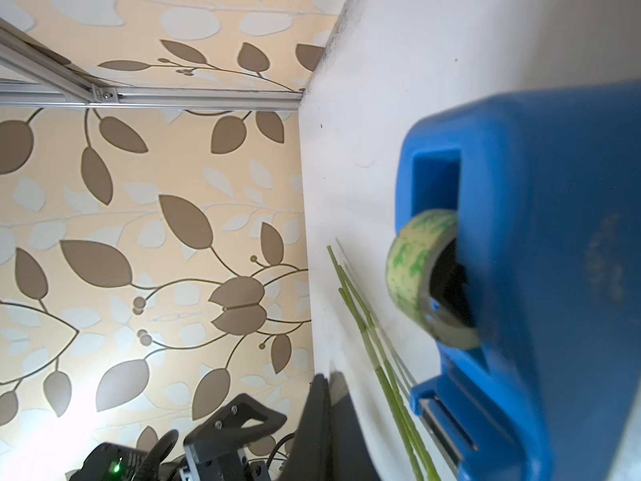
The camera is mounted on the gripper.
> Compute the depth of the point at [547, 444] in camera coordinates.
Approximately 2.7 inches.
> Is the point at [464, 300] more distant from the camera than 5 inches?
No.
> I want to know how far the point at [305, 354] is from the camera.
Approximately 32.2 inches.
